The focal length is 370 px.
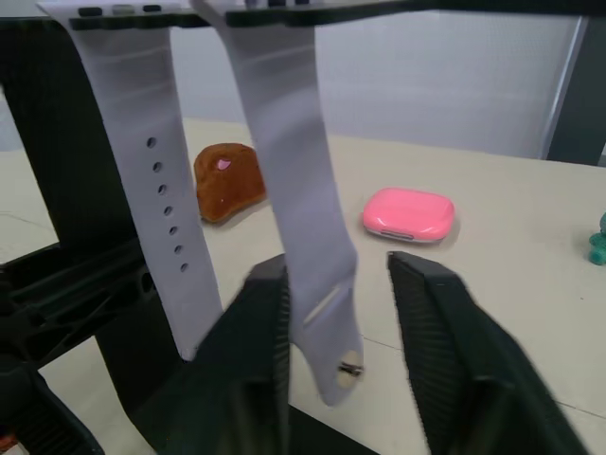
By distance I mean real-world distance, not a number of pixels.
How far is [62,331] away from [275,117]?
88 mm

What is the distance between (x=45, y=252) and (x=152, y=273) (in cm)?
3.7

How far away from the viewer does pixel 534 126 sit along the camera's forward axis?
68.5 cm

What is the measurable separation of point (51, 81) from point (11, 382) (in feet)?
0.250

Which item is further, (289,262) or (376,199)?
(376,199)

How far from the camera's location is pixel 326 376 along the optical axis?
101 mm

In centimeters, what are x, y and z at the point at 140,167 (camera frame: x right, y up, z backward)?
(-4.0, 1.4, -8.9)

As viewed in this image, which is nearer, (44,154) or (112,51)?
(112,51)

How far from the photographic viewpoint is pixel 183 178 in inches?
3.95

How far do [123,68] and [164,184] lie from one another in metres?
0.029

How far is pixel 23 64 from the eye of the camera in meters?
0.089

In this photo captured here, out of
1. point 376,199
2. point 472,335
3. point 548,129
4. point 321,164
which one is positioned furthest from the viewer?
point 548,129

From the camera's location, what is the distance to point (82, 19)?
0.225 feet

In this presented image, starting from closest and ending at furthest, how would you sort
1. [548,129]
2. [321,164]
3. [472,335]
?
[472,335]
[321,164]
[548,129]

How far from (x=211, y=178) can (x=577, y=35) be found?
0.603 m

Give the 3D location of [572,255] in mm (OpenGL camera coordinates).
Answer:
(218, -23, -300)

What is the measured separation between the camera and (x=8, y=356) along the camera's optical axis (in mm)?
93

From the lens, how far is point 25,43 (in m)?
0.088

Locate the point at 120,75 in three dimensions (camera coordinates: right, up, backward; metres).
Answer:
(-0.039, 0.032, -0.078)

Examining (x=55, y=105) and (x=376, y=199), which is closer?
(x=55, y=105)

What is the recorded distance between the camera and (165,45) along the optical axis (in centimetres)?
8.2

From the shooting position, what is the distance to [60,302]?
10.4 cm

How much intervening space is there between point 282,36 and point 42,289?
0.307 feet
